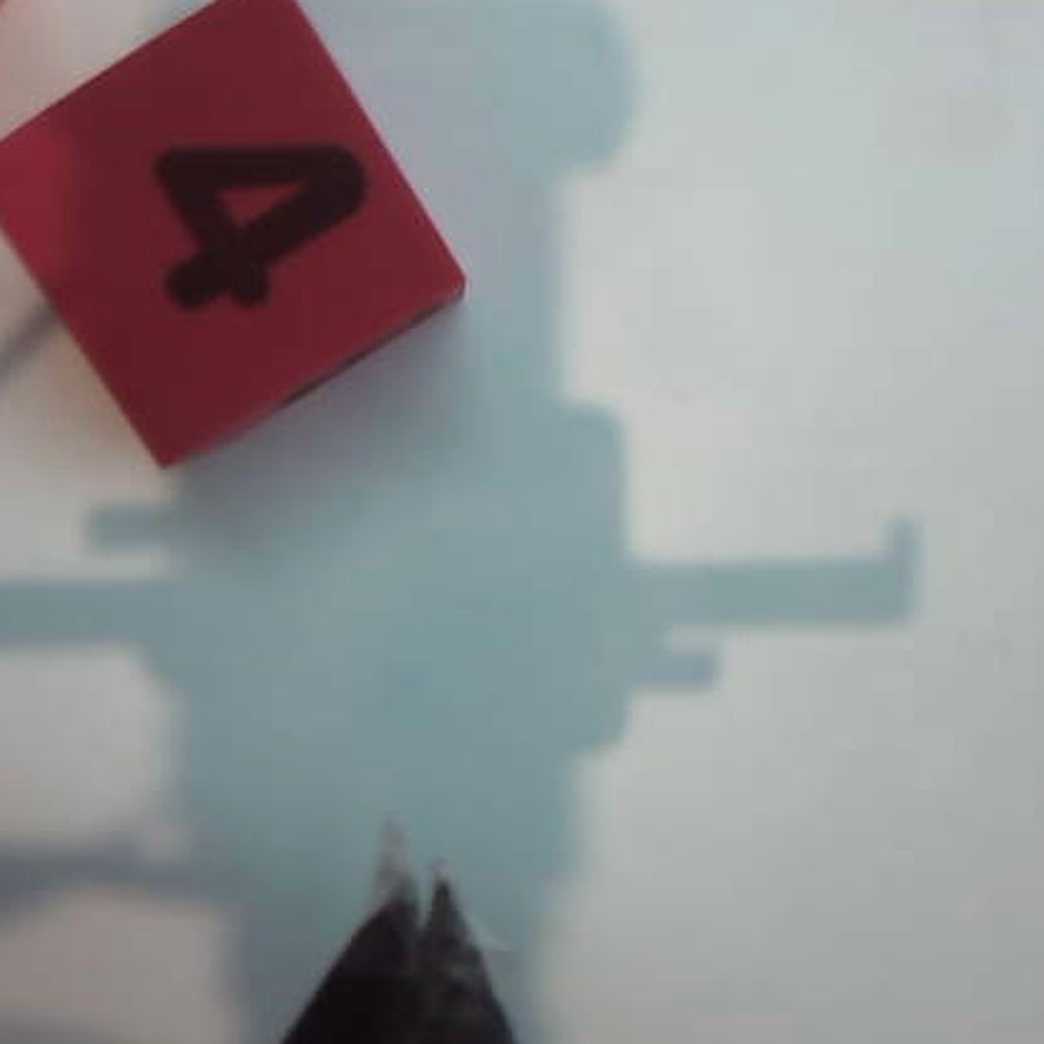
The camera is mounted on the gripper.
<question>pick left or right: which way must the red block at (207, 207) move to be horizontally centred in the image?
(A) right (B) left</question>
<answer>(A) right</answer>
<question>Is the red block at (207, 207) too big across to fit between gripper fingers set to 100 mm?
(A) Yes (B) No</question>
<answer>(B) No</answer>
